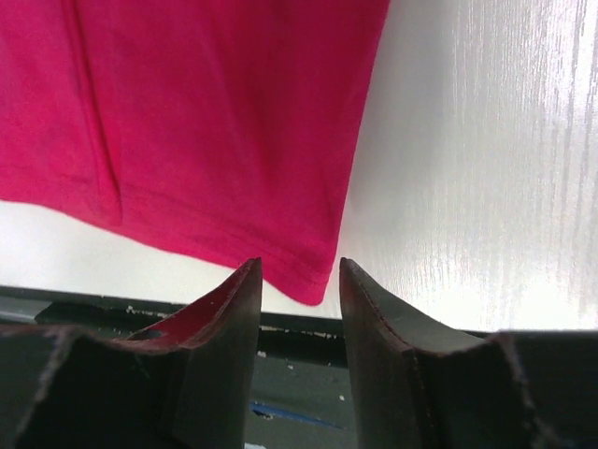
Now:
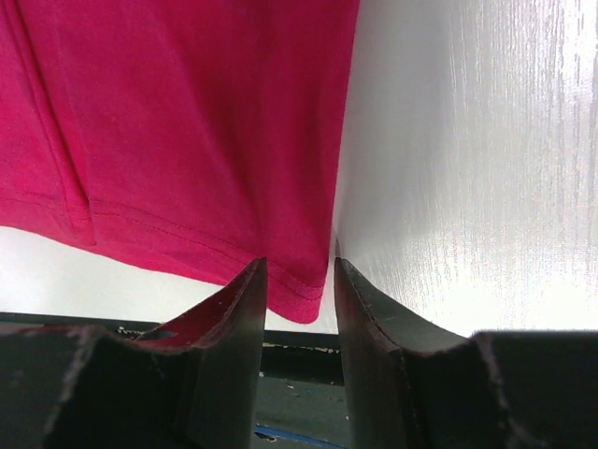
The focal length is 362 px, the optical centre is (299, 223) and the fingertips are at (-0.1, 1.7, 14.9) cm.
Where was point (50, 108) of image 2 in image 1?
[94, 100]
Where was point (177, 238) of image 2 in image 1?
[200, 224]
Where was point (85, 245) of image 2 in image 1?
[111, 226]
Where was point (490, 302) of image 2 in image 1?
[475, 294]
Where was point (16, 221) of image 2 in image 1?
[47, 200]
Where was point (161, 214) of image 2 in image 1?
[186, 201]
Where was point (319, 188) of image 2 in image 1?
[333, 187]
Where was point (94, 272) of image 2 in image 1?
[116, 251]
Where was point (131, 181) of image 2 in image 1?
[161, 169]
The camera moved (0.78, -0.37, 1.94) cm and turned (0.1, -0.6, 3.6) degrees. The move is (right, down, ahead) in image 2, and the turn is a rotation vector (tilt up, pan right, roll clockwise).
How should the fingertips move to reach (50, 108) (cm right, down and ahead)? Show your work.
Match in image 1: (94, 100)
Lens distortion: small
With the camera's turn undone = (94, 100) rotated by (-0.1, 0.6, -3.6) degrees = (92, 114)
Parallax in x = 92 - 50 = 42 px
Pixels from centre = 92 - 299 = -207 px
Depth = (focal length * move right - pixels from centre * move ahead) / parallax = (362 * 0.78 - (-207) * 1.94) / 42 = (282.36 - (-401.58)) / 42 = 683.94 / 42 = 16.3 cm
Right of the camera = (x - centre x) * depth / focal length = (50 - 299) * 16.3 / 362 = -11.2 cm
Down from the camera = (y - centre y) * depth / focal length = (108 - 223) * 16.3 / 362 = -5.2 cm
From the fingertips = (right, down, depth) - fingertips = (-11.2, -5.2, 16.3) - (-0.1, 1.7, 14.9) = (-11.1, -6.9, 1.4) cm
Would the fingertips close on that exact spot? no
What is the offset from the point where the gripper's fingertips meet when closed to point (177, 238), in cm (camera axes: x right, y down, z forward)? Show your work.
Match in image 1: (200, 224)
Lens distortion: small
With the camera's turn undone = (200, 224) rotated by (-0.1, 0.6, -3.6) degrees = (204, 231)
Parallax in x = 204 - 177 = 27 px
Pixels from centre = 204 - 299 = -95 px
Depth = (focal length * move right - pixels from centre * move ahead) / parallax = (362 * 0.78 - (-95) * 1.94) / 27 = (282.36 - (-184.3)) / 27 = 466.66 / 27 = 17.3 cm
Right of the camera = (x - centre x) * depth / focal length = (177 - 299) * 17.3 / 362 = -5.8 cm
Down from the camera = (y - centre y) * depth / focal length = (238 - 223) * 17.3 / 362 = 0.7 cm
From the fingertips = (right, down, depth) - fingertips = (-5.8, 0.7, 17.3) - (-0.1, 1.7, 14.9) = (-5.7, -1.0, 2.4) cm
Would the fingertips close on that exact spot? no
